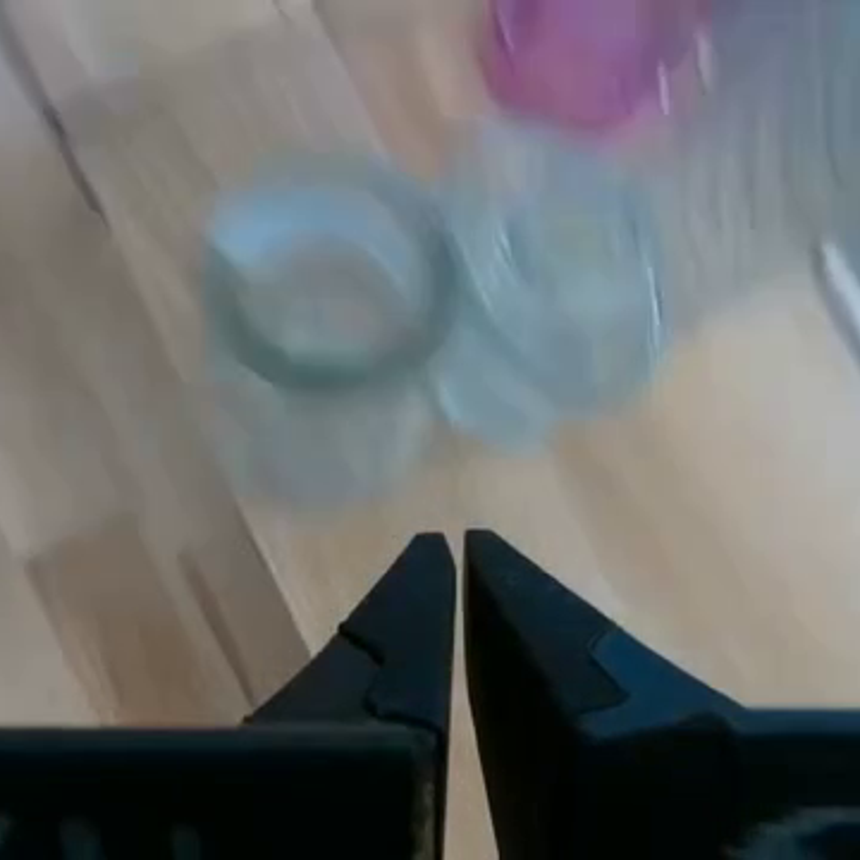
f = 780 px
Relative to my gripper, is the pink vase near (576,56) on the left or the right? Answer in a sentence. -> Horizontally, the pink vase near (576,56) is offset from the gripper to the right.
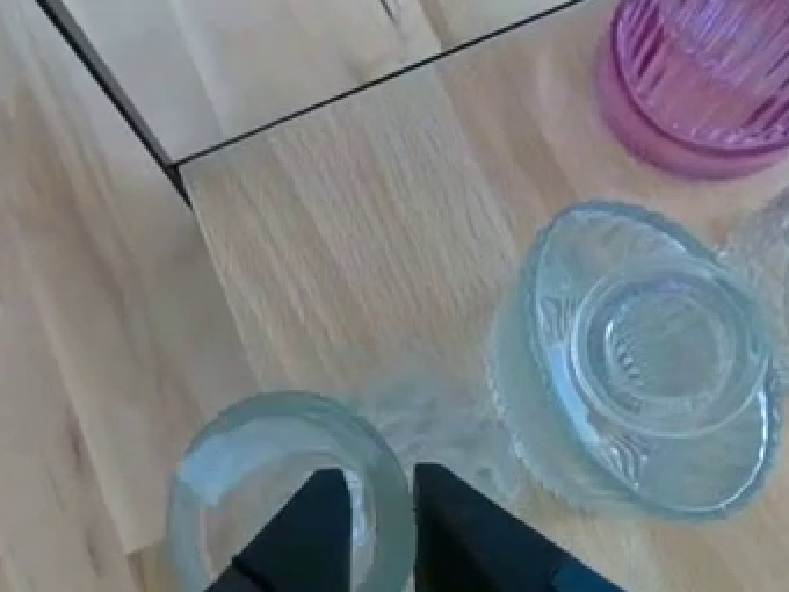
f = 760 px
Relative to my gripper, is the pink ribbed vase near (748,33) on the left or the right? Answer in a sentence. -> Horizontally, the pink ribbed vase near (748,33) is offset from the gripper to the right.
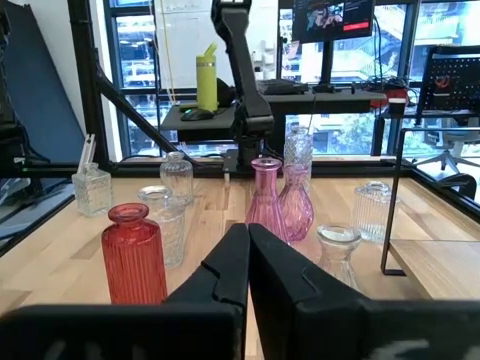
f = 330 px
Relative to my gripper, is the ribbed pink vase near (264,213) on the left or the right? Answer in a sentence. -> Horizontally, the ribbed pink vase near (264,213) is offset from the gripper to the right.
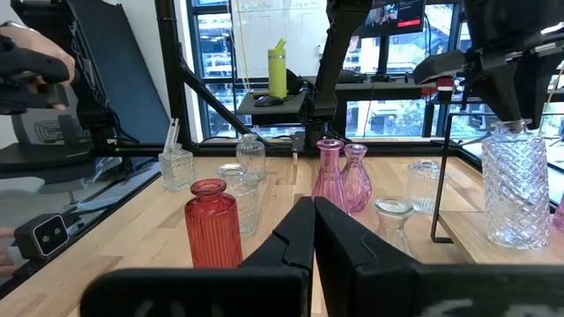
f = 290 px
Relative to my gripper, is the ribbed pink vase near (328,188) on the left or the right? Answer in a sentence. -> Horizontally, the ribbed pink vase near (328,188) is offset from the gripper to the right.
